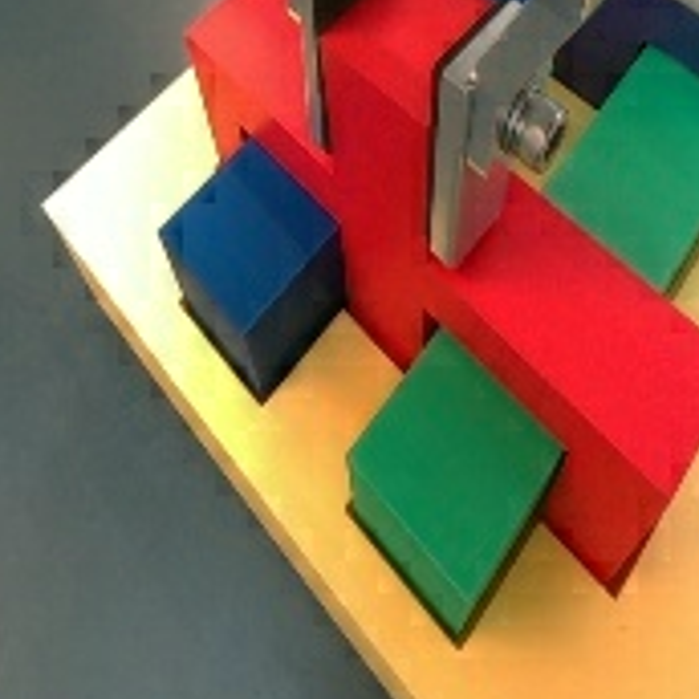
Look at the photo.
Query: Please compute the straight-line distance between the spot at pixel (619, 54) and the spot at pixel (319, 493). I need it in mm.
Result: 141 mm
Query: Seen from the camera, which is farther off, the spot at pixel (22, 294) or the spot at pixel (404, 188)?
Result: the spot at pixel (22, 294)
Query: closest to cam between the spot at pixel (453, 140) and the spot at pixel (619, 54)?
Result: the spot at pixel (453, 140)
Query: Would you say the spot at pixel (217, 148) lies more than 100 mm from where the camera is? Yes or no?
Result: yes
Query: Where along the depth axis is the spot at pixel (302, 339), counting from the camera? I need it in mm.
Result: 183 mm
Query: Could you estimate how far the spot at pixel (319, 493) is from the camera? I need it in mm.
Result: 173 mm
